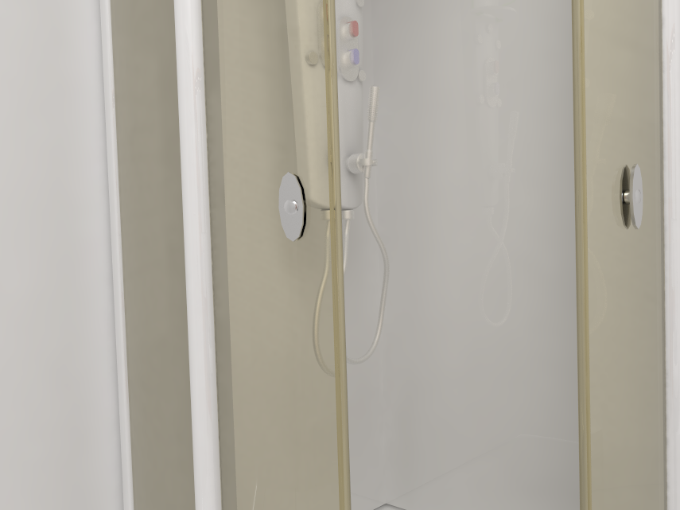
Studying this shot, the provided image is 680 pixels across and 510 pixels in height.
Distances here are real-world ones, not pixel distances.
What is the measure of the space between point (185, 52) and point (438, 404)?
122 cm

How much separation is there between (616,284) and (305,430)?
573 mm

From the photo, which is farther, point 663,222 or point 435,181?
point 435,181

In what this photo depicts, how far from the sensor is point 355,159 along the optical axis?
1651 mm

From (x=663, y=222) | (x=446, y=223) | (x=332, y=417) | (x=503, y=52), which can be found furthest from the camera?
(x=446, y=223)

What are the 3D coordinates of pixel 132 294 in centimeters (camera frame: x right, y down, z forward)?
(-41, 8, 138)

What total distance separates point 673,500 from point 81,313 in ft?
3.93

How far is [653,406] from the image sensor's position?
4.20ft

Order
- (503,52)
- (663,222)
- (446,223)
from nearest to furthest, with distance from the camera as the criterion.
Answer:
(663,222)
(503,52)
(446,223)

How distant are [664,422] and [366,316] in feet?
2.98

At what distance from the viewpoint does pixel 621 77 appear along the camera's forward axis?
1.18m

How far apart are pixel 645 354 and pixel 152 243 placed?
2.99ft

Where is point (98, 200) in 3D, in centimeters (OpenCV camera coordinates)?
(-50, -11, 145)

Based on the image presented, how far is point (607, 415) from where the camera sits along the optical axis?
1183mm

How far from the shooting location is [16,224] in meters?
1.32

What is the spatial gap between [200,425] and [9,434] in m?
0.40

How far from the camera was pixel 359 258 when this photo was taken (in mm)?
2017

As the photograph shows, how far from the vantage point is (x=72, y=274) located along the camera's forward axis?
1.41 metres

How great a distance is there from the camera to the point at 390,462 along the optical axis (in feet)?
6.87

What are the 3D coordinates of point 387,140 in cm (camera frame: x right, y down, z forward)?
(14, -33, 203)

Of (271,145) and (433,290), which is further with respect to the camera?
(433,290)

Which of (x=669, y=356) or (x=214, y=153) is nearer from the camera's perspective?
(x=214, y=153)

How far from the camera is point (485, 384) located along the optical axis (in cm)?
186
